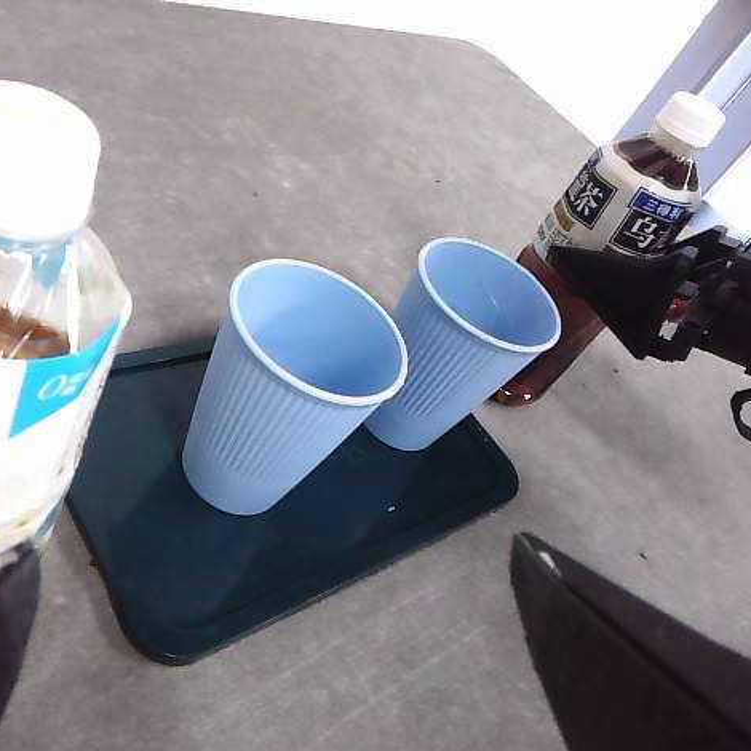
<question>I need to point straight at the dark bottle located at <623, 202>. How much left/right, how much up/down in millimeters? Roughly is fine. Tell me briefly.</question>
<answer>You'd go 183 millimeters right and 26 millimeters up.</answer>
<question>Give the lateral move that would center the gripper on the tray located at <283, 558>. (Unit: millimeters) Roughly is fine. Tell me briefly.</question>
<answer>Maybe 2 millimeters right.</answer>
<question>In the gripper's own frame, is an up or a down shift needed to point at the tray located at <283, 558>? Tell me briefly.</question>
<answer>It's down in the gripper's frame.</answer>
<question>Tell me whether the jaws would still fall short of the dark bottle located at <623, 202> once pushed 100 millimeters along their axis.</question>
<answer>yes</answer>
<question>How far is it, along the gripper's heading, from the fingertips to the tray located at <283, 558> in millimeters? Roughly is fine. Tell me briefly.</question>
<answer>Approx. 200 millimeters.</answer>
